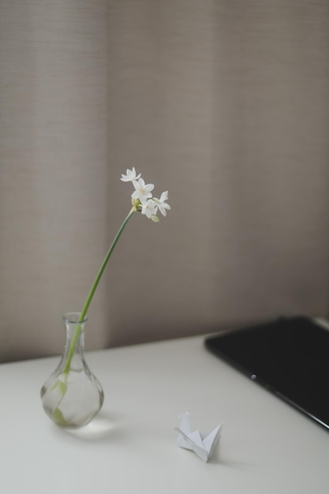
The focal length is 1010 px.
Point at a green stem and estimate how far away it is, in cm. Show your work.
Pixel: (93, 291)
Edges: (63, 373), (132, 207)
Size in the image = √((132 − 63)² + (373 − 207)²) = 180 px
Real size ≈ 19.8 cm
Depth = focal length × real size / size in the image = 1010 × 19.8 / 180 = 111.1 cm
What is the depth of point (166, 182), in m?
1.320
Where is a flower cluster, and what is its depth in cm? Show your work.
Pixel: (146, 196)
Edges: (126, 171), (163, 215)
Size in the image = √((163 − 126)² + (215 − 171)²) = 57 px
Real size ≈ 6.2 cm
Depth = focal length × real size / size in the image = 1010 × 6.2 / 57 = 109.9 cm
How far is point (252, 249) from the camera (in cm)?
141.5
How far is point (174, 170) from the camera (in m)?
1.322
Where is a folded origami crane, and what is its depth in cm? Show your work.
Pixel: (196, 438)
Edges: (175, 427), (213, 449)
Size in the image = √((213 − 175)² + (449 − 427)²) = 44 px
Real size ≈ 4.7 cm
Depth = focal length × real size / size in the image = 1010 × 4.7 / 44 = 107.9 cm
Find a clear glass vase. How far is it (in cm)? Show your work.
Pixel: (72, 382)
Edges: (70, 428), (75, 312)
Size in the image = √((75 − 70)² + (428 − 312)²) = 116 px
Real size ≈ 12.7 cm
Depth = focal length × real size / size in the image = 1010 × 12.7 / 116 = 110.6 cm
